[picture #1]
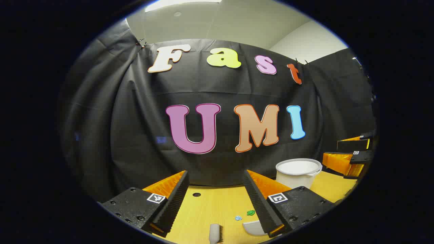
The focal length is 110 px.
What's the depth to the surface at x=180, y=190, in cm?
9.6 centimeters
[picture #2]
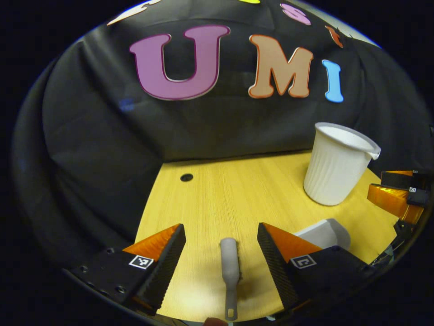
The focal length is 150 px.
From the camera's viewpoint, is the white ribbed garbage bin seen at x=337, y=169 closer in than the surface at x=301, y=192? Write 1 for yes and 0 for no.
1
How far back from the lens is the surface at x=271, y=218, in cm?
35.2 centimeters
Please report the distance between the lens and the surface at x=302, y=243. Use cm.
8.7 centimeters
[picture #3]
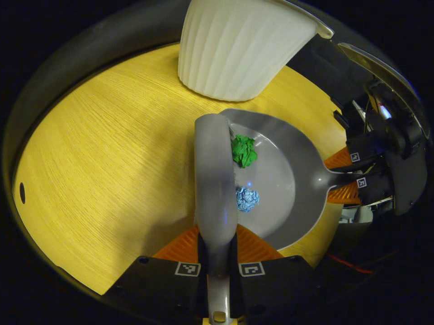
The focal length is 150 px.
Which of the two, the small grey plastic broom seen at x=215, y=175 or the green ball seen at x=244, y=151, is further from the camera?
the green ball
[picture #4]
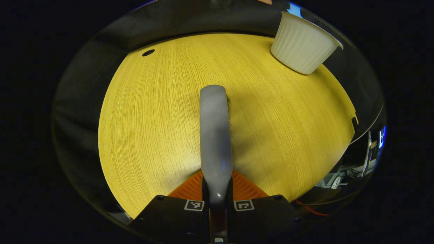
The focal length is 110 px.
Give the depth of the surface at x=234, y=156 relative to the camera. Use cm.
14.5 centimeters
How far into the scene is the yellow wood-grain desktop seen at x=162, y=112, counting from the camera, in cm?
16.2 centimeters
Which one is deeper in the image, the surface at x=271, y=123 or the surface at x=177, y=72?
the surface at x=177, y=72
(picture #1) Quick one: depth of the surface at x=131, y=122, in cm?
47.8 centimeters
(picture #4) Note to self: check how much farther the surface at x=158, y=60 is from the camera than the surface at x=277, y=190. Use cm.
7.8 centimeters
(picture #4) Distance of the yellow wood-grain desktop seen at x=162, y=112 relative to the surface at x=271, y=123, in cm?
17.3 centimeters
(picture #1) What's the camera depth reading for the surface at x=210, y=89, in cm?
55.6 centimeters
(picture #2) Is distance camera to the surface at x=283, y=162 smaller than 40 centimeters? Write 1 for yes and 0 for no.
0
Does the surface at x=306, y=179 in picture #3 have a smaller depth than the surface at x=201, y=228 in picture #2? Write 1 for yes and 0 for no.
1
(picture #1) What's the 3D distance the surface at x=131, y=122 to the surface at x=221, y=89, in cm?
55.6 centimeters
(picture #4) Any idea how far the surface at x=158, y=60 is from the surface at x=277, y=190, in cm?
38.8 centimeters
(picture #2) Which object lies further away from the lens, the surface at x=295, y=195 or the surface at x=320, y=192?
the surface at x=295, y=195
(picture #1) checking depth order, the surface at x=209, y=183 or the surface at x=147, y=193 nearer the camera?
the surface at x=147, y=193
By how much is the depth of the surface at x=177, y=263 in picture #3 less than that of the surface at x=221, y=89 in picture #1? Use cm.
49.2 centimeters
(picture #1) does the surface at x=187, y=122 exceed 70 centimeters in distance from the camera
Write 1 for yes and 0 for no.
0
